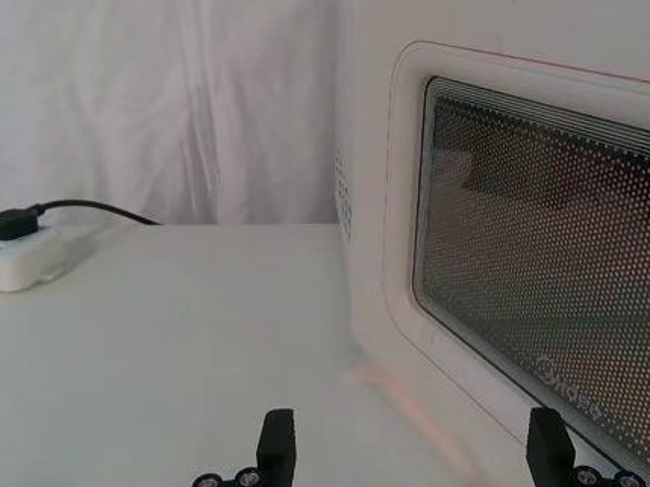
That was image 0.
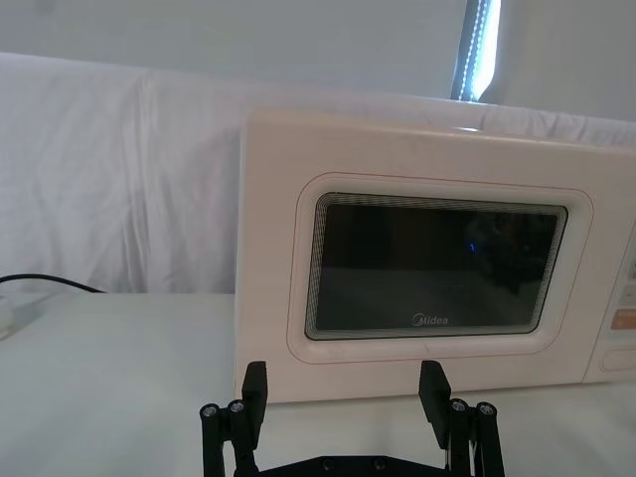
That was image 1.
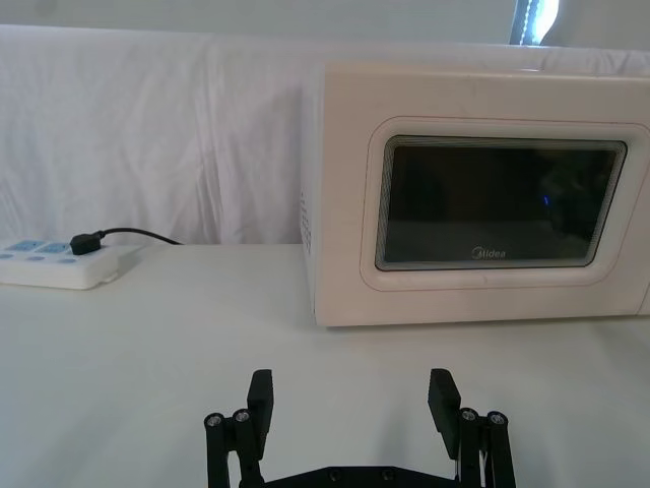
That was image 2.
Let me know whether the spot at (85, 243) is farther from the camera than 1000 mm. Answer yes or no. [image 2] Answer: no
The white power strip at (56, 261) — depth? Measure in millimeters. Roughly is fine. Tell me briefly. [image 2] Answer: Approximately 473 mm.
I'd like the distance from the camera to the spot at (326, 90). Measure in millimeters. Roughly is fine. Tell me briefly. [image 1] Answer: 589 mm, roughly.
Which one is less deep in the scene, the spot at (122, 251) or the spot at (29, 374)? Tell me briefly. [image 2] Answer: I'd say the spot at (29, 374).
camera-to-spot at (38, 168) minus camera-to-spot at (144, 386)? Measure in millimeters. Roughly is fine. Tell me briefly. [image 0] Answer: About 286 mm.
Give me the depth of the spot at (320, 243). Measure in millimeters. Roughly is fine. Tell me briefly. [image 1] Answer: About 296 mm.
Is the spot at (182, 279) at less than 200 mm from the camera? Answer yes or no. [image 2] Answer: no
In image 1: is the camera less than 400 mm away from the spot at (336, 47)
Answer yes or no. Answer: no
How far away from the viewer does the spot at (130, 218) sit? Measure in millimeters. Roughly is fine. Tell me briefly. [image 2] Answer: Maybe 653 mm.
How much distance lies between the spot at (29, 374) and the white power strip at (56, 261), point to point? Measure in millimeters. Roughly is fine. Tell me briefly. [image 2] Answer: About 178 mm apart.
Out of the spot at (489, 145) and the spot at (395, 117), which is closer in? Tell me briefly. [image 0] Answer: the spot at (489, 145)
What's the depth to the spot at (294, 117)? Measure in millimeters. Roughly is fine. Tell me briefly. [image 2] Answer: The spot at (294, 117) sits about 628 mm away.
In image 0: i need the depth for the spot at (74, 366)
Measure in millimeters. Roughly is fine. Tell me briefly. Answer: Around 404 mm.
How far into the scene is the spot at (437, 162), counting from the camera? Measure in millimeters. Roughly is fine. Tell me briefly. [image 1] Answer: About 293 mm.
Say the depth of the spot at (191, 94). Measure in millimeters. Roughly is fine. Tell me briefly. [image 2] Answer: The camera is 599 mm from the spot at (191, 94).
